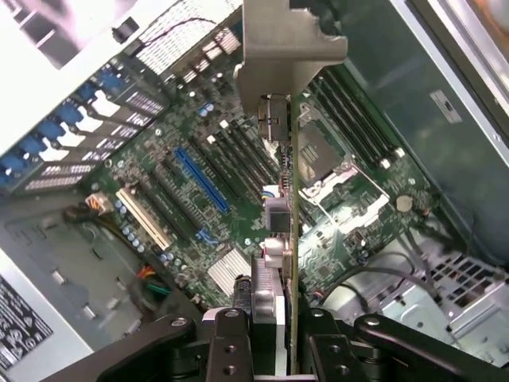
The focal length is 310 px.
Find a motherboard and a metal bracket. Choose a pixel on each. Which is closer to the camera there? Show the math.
Motherboard: pixel (189, 189), depth ≈ 36.8 cm
Metal bracket: pixel (287, 48), depth ≈ 7.9 cm
Compare the depths: 7.9 < 36.8
Closer: metal bracket
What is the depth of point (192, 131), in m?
0.362
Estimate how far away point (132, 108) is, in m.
0.291
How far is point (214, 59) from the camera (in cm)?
32.7
